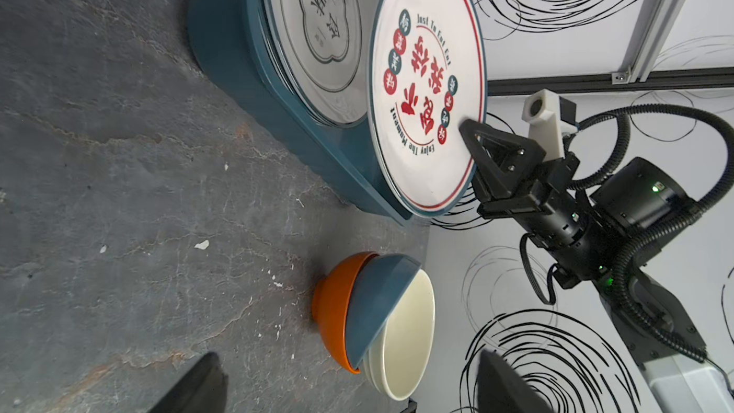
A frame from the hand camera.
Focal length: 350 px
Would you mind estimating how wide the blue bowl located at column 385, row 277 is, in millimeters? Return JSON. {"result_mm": 39}
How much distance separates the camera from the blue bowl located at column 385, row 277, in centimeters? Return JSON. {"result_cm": 32.7}
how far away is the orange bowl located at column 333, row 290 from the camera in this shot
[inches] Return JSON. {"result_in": 13.5}
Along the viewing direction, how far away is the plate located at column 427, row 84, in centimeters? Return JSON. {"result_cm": 31.3}
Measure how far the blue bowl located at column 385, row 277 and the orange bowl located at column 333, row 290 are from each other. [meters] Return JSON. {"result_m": 0.055}
